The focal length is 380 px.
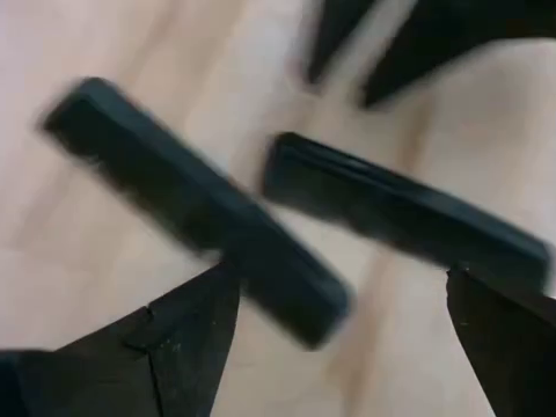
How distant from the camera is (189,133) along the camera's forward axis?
0.137m

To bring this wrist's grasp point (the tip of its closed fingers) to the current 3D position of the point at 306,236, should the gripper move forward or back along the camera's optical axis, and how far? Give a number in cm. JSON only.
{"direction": "forward", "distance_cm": 2.5}

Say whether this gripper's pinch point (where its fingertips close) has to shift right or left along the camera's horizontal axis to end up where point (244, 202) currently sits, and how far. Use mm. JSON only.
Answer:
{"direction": "left", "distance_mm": 29}

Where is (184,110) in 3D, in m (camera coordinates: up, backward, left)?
(0.036, -0.139, 0.034)

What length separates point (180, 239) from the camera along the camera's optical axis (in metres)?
0.126

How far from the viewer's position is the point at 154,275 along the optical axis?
12.3 centimetres

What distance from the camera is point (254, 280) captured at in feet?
0.408

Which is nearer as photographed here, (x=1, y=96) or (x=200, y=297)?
(x=200, y=297)

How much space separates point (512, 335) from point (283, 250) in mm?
71

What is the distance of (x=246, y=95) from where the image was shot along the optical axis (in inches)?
5.70

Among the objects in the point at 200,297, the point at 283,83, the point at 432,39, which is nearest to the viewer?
the point at 200,297

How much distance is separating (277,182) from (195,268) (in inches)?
1.59

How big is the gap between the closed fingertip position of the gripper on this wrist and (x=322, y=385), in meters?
0.040

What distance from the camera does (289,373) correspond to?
0.120 meters

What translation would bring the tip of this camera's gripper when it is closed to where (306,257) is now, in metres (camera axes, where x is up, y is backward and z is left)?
(0.003, -0.018, 0.009)

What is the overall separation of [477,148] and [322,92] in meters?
0.070

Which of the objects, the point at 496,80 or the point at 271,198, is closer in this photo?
the point at 271,198

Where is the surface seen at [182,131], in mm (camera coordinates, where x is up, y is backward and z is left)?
(27, -137, 34)

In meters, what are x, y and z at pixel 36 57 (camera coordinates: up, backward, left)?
(0.053, -0.137, 0.084)

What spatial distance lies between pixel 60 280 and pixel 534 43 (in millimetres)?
226

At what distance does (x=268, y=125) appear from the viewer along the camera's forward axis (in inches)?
5.63

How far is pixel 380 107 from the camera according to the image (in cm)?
15.2

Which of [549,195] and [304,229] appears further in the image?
[549,195]

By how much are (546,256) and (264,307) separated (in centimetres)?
11.3

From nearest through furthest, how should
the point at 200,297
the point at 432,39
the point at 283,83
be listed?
the point at 200,297 → the point at 432,39 → the point at 283,83

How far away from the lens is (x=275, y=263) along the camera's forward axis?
125 millimetres
